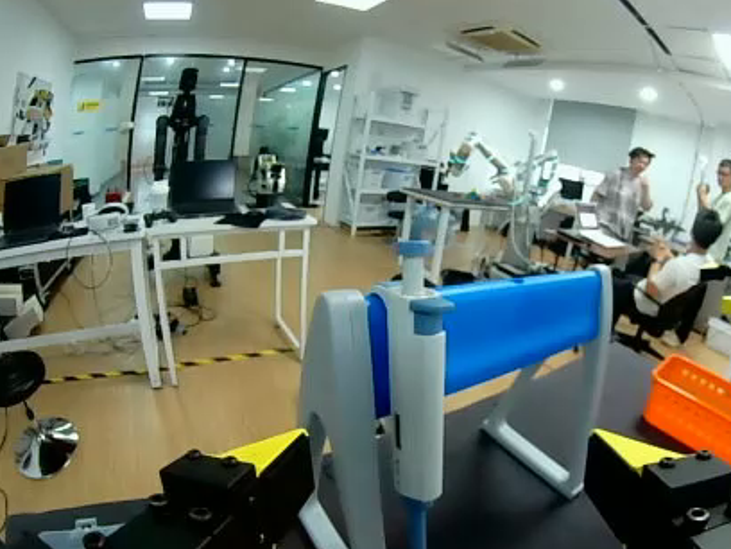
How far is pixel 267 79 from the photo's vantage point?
5.022m

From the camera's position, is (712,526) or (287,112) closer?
(712,526)

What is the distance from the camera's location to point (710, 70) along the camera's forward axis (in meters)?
2.044

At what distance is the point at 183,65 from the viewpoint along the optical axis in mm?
4363

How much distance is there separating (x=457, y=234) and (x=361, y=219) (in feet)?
4.827

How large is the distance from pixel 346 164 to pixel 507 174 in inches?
99.26

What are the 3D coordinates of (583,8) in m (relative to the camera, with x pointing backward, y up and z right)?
(-2.140, 2.220, 1.583)

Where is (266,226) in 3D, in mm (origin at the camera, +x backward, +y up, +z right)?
(-1596, 203, -432)

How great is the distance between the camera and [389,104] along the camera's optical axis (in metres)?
4.458

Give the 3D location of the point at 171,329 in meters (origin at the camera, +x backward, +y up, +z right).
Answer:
(-2.091, -0.304, -1.201)

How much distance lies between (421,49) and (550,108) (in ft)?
8.024

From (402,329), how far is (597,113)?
242.51 inches

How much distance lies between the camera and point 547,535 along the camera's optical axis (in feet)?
0.999

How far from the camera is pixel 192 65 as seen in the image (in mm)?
4436

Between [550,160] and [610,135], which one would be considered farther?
[610,135]

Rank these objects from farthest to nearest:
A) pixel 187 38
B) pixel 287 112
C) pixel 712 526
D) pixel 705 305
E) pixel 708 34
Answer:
pixel 287 112
pixel 187 38
pixel 705 305
pixel 708 34
pixel 712 526

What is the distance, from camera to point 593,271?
1.066 feet

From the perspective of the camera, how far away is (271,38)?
458.8 centimetres

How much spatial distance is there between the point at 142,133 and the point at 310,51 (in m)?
2.702

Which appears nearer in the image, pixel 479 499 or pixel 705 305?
pixel 479 499

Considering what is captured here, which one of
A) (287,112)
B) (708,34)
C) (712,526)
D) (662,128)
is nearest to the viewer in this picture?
(712,526)

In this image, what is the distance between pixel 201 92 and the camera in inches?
182.83

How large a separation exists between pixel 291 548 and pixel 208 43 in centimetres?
583.1
